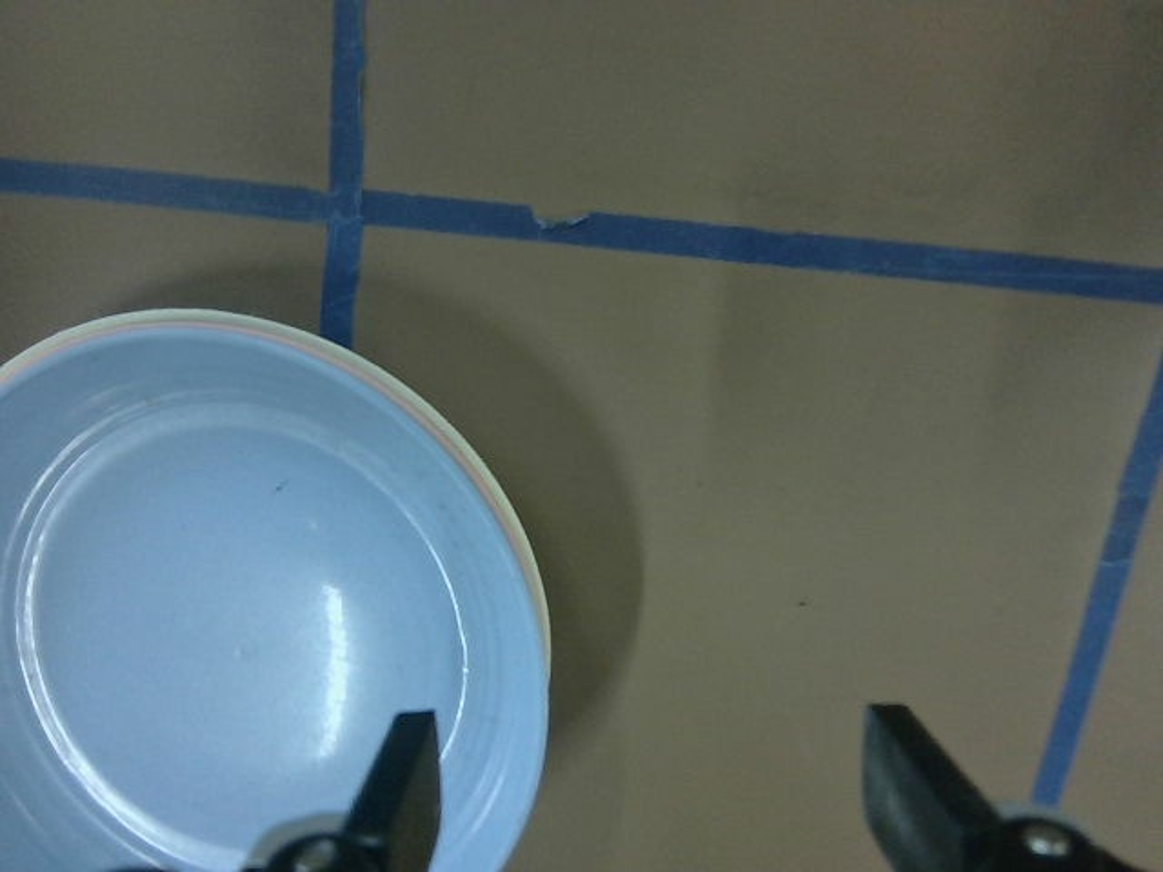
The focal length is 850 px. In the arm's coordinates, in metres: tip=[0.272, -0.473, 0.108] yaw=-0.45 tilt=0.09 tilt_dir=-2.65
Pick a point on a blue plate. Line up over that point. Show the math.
Blue plate: pixel (260, 554)
Where the gripper would land: (642, 552)
Gap right in the picture ≈ -0.122 m
Gap up in the picture ≈ 0.002 m
Picture right, in the arm's axes = (cos(yaw), sin(yaw)) = (cos(-0.45), sin(-0.45)) = (0.900, -0.435)
Picture up, in the arm's axes = (-sin(yaw), cos(yaw)) = (0.435, 0.900)
Move = gap right × picture right + gap up × picture up = -0.122 × (0.900, -0.435) + 0.002 × (0.435, 0.900) = (-0.109, 0.055) m
Goal = tip + move = (0.272, -0.473) + (-0.109, 0.055) = (0.163, -0.418) m
Distance to move = √((-0.109)² + 0.055²) = 0.122 m
Lined up before moving (within 0.02 m)? 0.122 ≥ 0.02, so no
